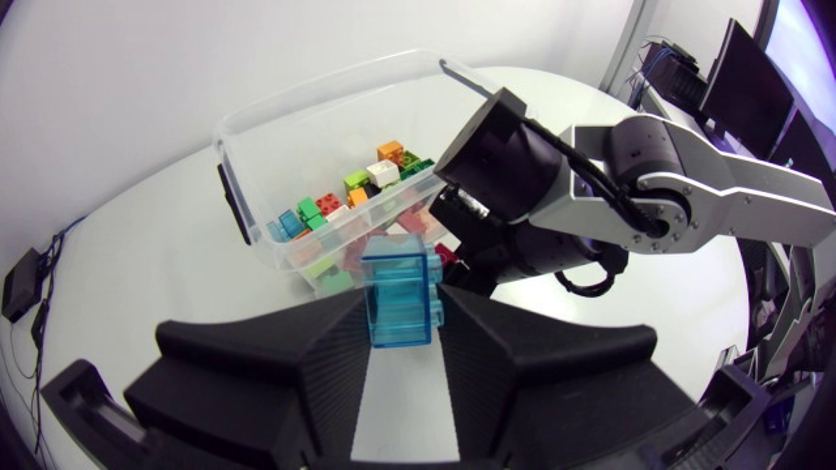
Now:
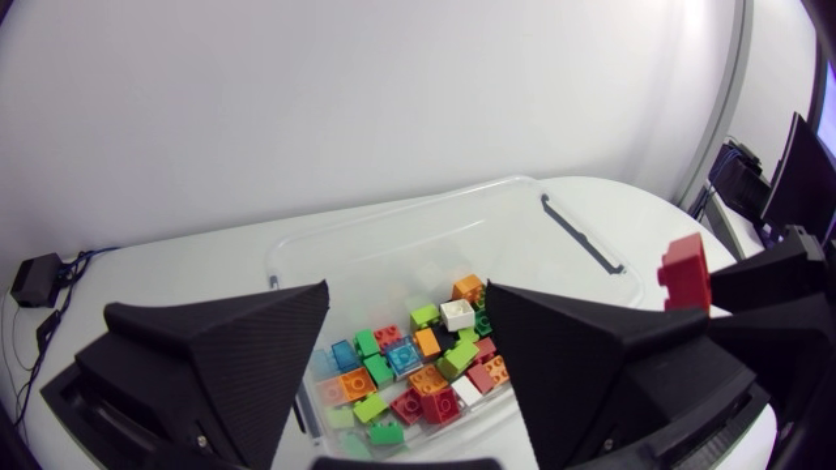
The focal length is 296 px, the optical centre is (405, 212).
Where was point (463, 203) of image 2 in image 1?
[368, 70]
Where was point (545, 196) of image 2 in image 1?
[442, 60]
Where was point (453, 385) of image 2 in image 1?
[388, 231]
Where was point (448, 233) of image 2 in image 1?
[360, 97]
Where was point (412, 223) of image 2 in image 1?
[326, 90]
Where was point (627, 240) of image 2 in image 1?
[551, 115]
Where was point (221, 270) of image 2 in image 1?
[180, 193]
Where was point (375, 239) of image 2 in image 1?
[298, 107]
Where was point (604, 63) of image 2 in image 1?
out of view
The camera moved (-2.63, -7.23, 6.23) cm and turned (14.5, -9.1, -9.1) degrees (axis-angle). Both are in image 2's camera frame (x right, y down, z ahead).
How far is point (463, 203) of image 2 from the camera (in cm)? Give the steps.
Match in image 1: (368, 70)
Lens distortion: too large to triangulate
Estimated depth ≈ 28.4 cm
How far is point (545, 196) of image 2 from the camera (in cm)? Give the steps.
Match in image 1: (442, 60)
Lens distortion: too large to triangulate
Estimated depth ≈ 29.7 cm
